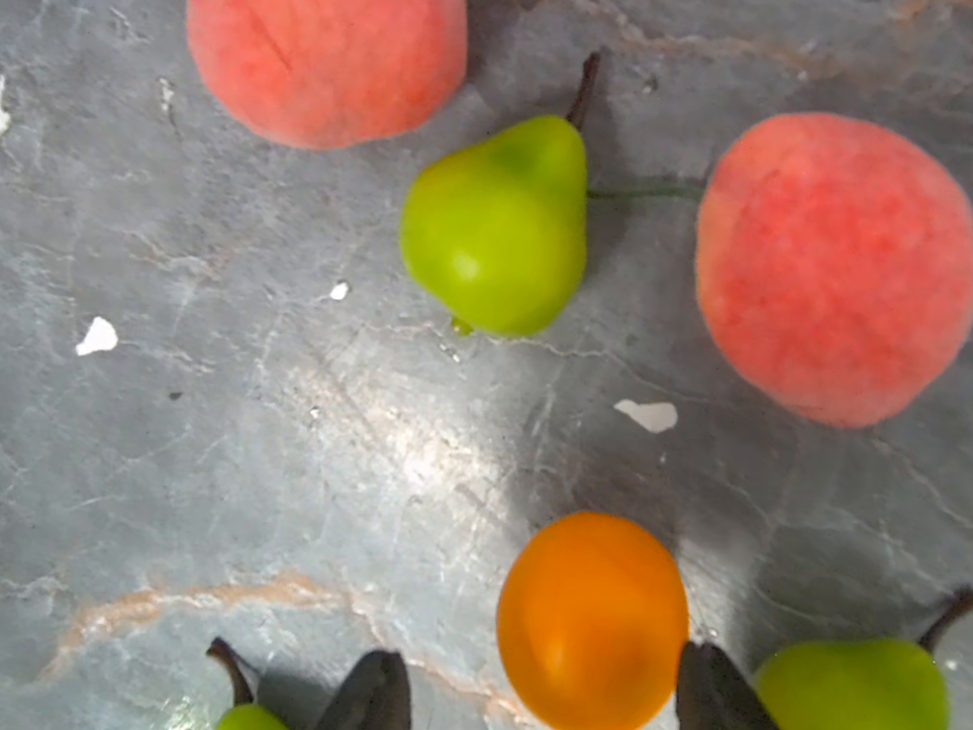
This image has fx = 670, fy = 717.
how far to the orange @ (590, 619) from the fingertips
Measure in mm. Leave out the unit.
14
